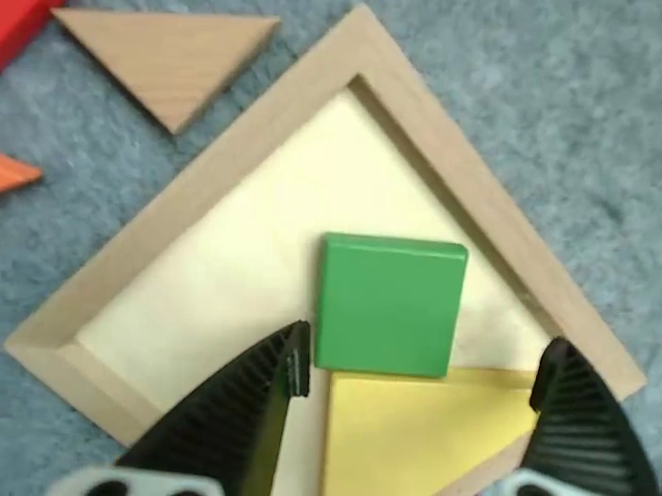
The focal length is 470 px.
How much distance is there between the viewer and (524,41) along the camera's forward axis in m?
0.107

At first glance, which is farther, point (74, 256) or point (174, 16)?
point (74, 256)

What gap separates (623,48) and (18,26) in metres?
0.133

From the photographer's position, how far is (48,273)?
0.123m

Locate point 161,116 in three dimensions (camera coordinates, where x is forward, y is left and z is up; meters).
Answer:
(0.103, 0.040, 0.029)

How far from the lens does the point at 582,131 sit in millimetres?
114

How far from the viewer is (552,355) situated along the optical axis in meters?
0.105

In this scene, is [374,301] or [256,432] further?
[374,301]

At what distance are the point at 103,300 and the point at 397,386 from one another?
0.257 ft

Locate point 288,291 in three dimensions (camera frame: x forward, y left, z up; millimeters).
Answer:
(123, 15, -11)

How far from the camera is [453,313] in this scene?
116 millimetres

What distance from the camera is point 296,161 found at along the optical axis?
4.43 inches

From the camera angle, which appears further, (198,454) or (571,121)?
(571,121)

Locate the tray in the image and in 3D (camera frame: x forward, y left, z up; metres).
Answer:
(434, 115), at (0.104, -0.020, 0.030)

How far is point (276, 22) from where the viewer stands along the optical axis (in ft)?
0.319

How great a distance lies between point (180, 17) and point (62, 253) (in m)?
0.067

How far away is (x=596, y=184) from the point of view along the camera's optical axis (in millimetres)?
118

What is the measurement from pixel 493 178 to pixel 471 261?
24 millimetres
